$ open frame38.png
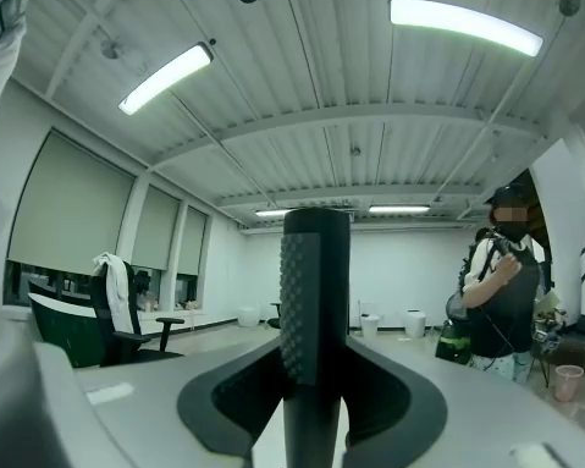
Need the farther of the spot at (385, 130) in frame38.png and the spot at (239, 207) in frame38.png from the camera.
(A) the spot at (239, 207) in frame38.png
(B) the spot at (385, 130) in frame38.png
A
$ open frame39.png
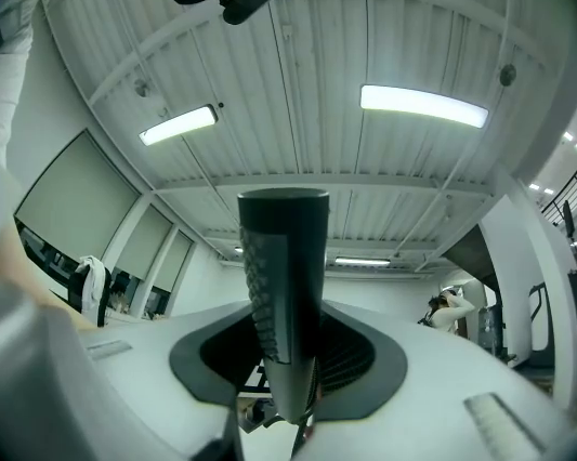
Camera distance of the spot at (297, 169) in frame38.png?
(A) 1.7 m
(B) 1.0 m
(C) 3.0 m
C
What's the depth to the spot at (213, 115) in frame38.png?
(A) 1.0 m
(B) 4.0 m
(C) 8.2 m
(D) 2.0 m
D
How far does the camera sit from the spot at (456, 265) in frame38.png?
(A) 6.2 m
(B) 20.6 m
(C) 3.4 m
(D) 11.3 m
C
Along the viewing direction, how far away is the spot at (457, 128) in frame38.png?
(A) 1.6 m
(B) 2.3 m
A
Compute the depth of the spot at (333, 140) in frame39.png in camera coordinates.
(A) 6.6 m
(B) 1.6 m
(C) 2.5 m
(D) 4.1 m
B
